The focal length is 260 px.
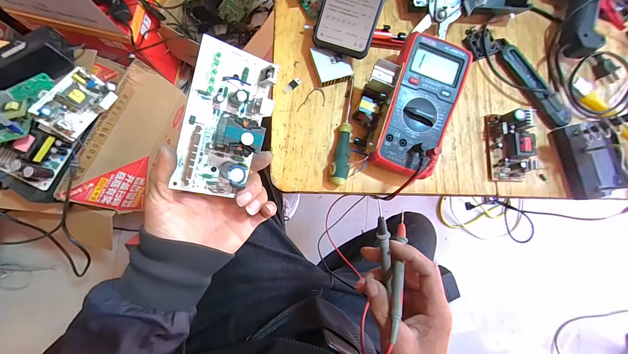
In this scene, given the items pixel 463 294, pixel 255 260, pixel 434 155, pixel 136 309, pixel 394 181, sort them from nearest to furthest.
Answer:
pixel 136 309 → pixel 434 155 → pixel 394 181 → pixel 255 260 → pixel 463 294

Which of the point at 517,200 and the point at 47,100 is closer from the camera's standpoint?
the point at 47,100

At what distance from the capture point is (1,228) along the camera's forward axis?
0.796 meters

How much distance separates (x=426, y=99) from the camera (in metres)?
0.341

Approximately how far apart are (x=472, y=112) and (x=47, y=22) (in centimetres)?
92.2

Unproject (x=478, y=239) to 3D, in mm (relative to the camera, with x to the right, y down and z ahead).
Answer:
(590, 224, 949)

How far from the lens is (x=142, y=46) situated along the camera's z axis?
26.84 inches

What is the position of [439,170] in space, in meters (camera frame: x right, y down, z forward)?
(0.182, -0.009, 0.382)

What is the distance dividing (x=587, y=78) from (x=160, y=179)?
0.608 metres

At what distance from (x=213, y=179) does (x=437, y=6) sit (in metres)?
0.382

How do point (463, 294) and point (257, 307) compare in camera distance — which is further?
point (463, 294)

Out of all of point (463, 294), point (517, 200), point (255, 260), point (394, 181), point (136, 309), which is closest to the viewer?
point (136, 309)

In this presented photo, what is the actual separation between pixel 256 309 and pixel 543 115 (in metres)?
0.526

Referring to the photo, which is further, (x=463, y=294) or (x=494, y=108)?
(x=463, y=294)

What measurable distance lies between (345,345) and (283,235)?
18.8 centimetres

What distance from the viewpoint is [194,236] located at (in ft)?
0.922

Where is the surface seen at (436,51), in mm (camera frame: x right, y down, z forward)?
(160, -164, 345)

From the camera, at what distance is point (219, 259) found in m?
0.296

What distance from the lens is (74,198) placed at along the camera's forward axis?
1.681 ft

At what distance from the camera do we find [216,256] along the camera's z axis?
29.1 centimetres

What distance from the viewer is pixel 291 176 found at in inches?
14.18

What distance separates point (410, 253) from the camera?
27.5 cm

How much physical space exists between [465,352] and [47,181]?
4.030ft
